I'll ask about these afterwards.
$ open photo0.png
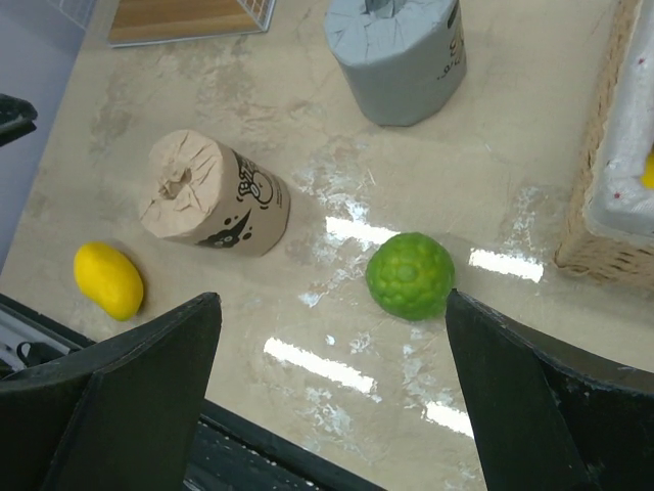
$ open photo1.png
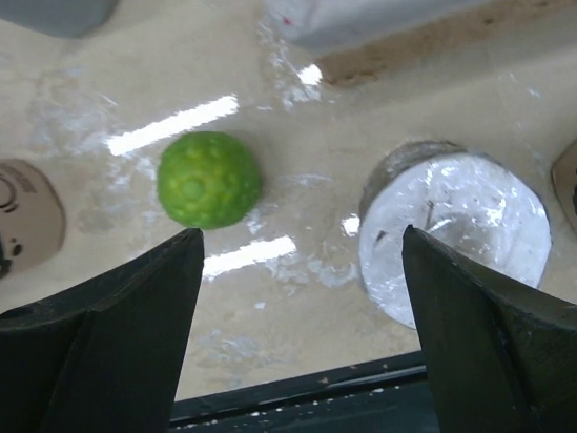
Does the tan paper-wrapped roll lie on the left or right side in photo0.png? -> left
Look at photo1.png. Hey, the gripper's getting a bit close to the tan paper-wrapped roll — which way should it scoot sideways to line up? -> left
